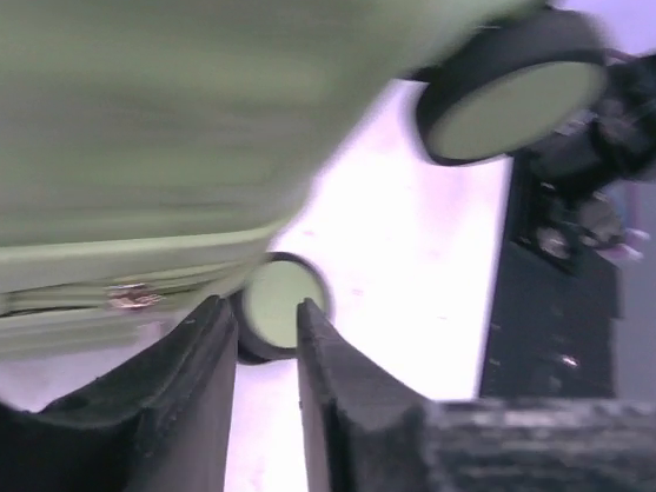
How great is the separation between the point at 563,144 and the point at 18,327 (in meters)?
0.47

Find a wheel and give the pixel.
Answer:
(286,300)

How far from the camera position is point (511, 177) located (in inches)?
19.24

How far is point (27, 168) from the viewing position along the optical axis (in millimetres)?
88

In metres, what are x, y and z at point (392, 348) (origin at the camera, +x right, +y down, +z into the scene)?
(0.042, 0.068, 0.343)

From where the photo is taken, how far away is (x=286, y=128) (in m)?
0.11

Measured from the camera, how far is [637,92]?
1.330ft

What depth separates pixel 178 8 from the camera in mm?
74

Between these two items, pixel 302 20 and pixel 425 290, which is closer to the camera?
pixel 302 20

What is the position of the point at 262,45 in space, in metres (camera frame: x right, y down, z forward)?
(-0.011, -0.034, 0.086)

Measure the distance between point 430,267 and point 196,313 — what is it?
0.29 metres

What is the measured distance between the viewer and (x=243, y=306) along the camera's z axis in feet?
0.80

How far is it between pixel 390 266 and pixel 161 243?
26.1cm

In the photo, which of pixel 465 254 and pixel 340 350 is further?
pixel 465 254

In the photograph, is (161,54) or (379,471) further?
(161,54)

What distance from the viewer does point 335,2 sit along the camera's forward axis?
0.279 feet

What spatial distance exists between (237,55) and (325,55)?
0.69 inches

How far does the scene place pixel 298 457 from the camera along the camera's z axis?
0.919 ft
